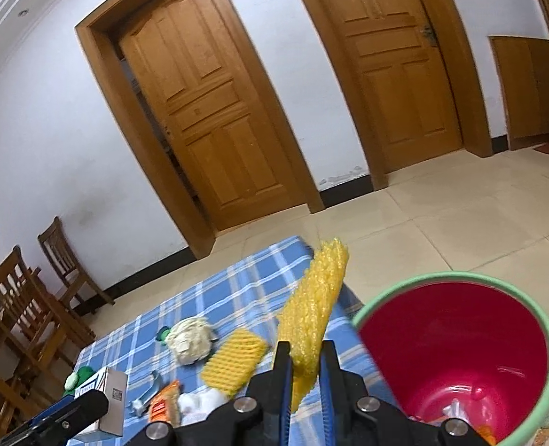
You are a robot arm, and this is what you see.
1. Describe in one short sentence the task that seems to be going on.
The gripper seems to be picking up small items from the table and putting them into the round container.
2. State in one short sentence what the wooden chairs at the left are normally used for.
They are normally used for sitting on.
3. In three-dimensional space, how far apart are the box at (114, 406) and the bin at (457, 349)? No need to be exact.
Just about 44 cm.
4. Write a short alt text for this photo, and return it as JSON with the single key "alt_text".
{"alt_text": "A robot gripper holds a yellow item above a table with a blue checkered cloth, scattered small objects and a round green-rimmed container."}
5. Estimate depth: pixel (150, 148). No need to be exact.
Maybe 178 cm.
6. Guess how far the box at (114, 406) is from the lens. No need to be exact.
14 cm from the camera.
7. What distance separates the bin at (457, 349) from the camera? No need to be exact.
Around 33 cm.
